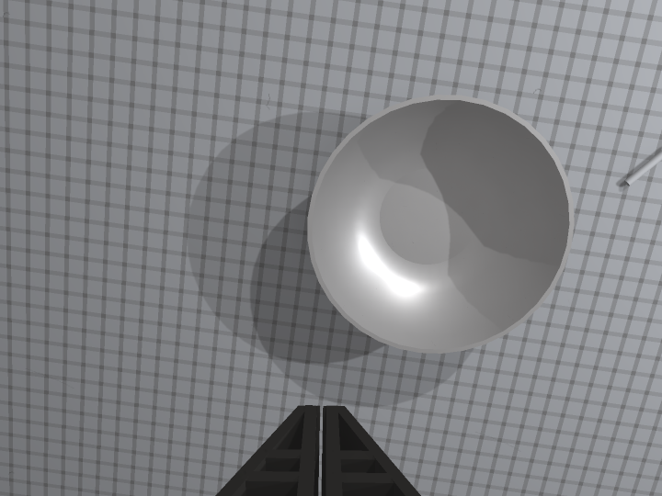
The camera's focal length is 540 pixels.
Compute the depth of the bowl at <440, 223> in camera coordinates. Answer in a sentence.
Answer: The distance between the camera and the bowl at <440, 223> comes out to 40.1 centimeters.
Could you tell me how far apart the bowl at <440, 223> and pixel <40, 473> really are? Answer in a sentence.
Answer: The Euclidean distance from the bowl at <440, 223> to pixel <40, 473> measures 40.0 centimeters.
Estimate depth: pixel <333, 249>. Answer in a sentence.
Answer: The estimated depth of pixel <333, 249> from the camera is 38.2 centimeters.
